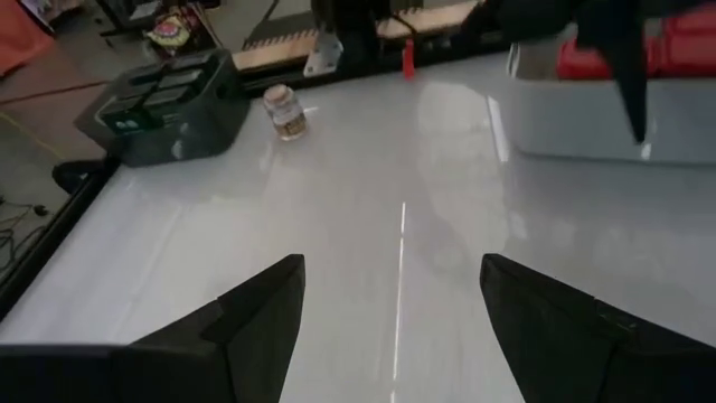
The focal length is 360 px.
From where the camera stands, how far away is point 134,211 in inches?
17.59

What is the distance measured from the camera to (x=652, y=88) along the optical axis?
9.77 inches

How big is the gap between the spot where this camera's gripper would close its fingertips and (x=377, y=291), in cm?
18.7

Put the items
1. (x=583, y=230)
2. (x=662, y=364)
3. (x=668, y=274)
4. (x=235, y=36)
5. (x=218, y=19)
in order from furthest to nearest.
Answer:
(x=218, y=19) > (x=235, y=36) > (x=583, y=230) > (x=668, y=274) > (x=662, y=364)

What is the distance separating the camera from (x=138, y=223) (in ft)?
1.405

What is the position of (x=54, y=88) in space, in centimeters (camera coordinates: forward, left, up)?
(353.3, 302.5, 114.4)

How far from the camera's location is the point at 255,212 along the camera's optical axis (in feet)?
1.275

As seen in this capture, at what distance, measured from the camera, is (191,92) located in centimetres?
43.9

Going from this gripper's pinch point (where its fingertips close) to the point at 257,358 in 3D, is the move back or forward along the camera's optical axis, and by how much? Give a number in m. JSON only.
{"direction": "back", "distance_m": 0.038}

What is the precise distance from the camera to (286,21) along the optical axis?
305.9 cm

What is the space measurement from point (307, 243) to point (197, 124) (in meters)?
0.224

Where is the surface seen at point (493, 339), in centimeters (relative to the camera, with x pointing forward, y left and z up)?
(24.4, -9.0, -9.1)

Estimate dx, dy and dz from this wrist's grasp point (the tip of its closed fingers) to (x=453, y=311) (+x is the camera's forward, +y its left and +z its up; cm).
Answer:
(15.3, -5.7, -5.8)

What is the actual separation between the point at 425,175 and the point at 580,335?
0.988ft

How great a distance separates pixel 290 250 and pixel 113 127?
31.0cm

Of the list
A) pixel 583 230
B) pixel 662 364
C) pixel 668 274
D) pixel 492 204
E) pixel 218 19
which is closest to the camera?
pixel 662 364

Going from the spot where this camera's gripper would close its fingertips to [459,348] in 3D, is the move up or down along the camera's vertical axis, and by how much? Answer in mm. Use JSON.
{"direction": "down", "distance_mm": 79}

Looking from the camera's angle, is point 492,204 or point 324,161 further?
point 324,161

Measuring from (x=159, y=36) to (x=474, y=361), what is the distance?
3017mm

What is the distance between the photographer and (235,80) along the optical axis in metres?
0.500

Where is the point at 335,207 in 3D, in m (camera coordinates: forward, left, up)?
(0.364, 0.026, -0.003)

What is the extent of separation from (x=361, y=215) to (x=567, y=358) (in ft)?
0.929

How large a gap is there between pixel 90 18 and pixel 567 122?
6.208 metres

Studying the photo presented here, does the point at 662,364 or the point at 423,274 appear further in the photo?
the point at 423,274

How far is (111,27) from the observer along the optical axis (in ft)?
13.570

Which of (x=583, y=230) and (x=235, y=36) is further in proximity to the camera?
(x=235, y=36)

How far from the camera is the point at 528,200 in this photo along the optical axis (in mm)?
309
